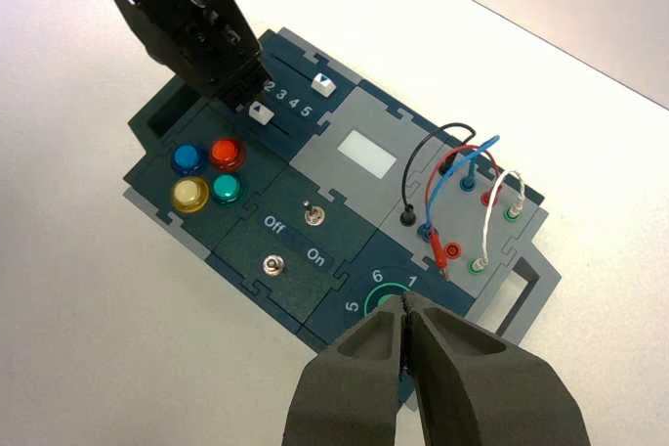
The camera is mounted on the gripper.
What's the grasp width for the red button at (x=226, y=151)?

2.8 centimetres.

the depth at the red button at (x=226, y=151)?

35.8 centimetres.

